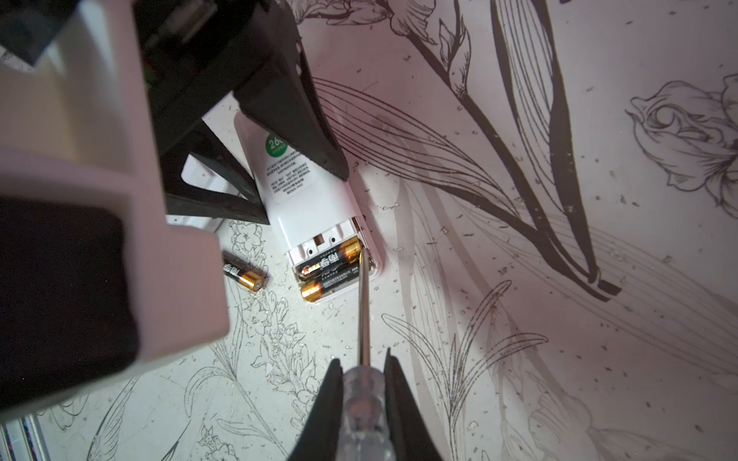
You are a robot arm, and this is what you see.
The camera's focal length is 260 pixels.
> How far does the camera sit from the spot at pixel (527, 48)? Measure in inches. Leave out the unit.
5.6
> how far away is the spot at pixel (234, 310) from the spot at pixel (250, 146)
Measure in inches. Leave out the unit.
4.2
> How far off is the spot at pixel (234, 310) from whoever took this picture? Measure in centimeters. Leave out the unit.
18.3
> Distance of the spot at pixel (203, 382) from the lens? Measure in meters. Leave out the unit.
0.188
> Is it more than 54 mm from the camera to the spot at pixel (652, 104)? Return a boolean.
true
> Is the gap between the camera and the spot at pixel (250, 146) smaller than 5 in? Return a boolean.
false
